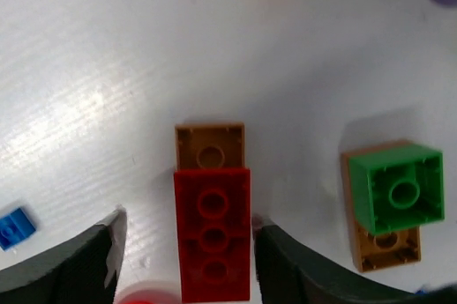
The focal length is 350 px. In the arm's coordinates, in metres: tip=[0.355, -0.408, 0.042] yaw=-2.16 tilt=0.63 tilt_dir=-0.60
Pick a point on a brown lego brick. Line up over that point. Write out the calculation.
Brown lego brick: at (204, 145)
Where the gripper would land: (188, 217)
Offset right in the image ≈ 0.007 m
Offset up in the image ≈ 0.029 m
Image right, in the arm's axes = (cos(yaw), sin(yaw)) = (cos(-2.16), sin(-2.16)) = (-0.556, -0.831)
Image up, in the arm's axes = (-sin(yaw), cos(yaw)) = (0.831, -0.556)
Move = offset right × image right + offset up × image up = 0.007 × (-0.556, -0.831) + 0.029 × (0.831, -0.556) = (0.020, -0.022) m
Goal = tip + move = (0.355, -0.408) + (0.020, -0.022) = (0.375, -0.430) m
Length of the move = √(0.020² + (-0.022)²) = 0.030 m
Lined up already (within 0.02 m)? 0.030 ≥ 0.02, so no
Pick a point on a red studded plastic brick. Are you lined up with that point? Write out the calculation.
Red studded plastic brick: at (212, 196)
Where the gripper would land: (188, 217)
Offset right in the image ≈ 0.011 m
Offset up in the image ≈ 0.009 m
Image right, in the arm's axes = (cos(yaw), sin(yaw)) = (cos(-2.16), sin(-2.16)) = (-0.556, -0.831)
Image up, in the arm's axes = (-sin(yaw), cos(yaw)) = (0.831, -0.556)
Move = offset right × image right + offset up × image up = 0.011 × (-0.556, -0.831) + 0.009 × (0.831, -0.556) = (0.001, -0.014) m
Goal = tip + move = (0.355, -0.408) + (0.001, -0.014) = (0.356, -0.422) m
Length of the move = √(0.001² + (-0.014)²) = 0.014 m
Lined up (within 0.02 m)? 0.014 < 0.02, so yes
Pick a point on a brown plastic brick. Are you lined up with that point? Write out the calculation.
Brown plastic brick: at (395, 248)
Where the gripper would land: (188, 217)
Offset right in the image ≈ 0.108 m
Offset up in the image ≈ -0.026 m
Image right, in the arm's axes = (cos(yaw), sin(yaw)) = (cos(-2.16), sin(-2.16)) = (-0.556, -0.831)
Image up, in the arm's axes = (-sin(yaw), cos(yaw)) = (0.831, -0.556)
Move = offset right × image right + offset up × image up = 0.108 × (-0.556, -0.831) + (-0.026) × (0.831, -0.556) = (-0.082, -0.075) m
Goal = tip + move = (0.355, -0.408) + (-0.082, -0.075) = (0.273, -0.483) m
Length of the move = √((-0.082)² + (-0.075)²) = 0.111 m
Lined up (within 0.02 m)? 0.111 ≥ 0.02, so no
